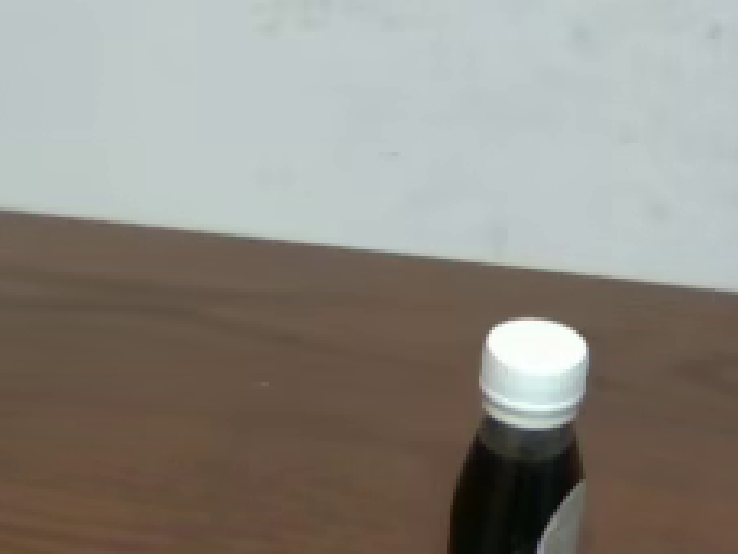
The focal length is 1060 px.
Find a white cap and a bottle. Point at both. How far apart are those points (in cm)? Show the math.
White cap: at (538, 354), depth ≈ 29.4 cm
Bottle: at (516, 516), depth ≈ 31.1 cm
Difference across the image ≈ 4.7 cm
Depth difference = 31.1 − 29.4 = 1.7 cm
Total distance = √(difference across the image² + depth difference²) = √(4.7² + 1.7²) = 5.0 cm
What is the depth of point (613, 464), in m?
0.450
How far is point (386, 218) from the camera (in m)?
0.625
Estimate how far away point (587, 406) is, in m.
0.489
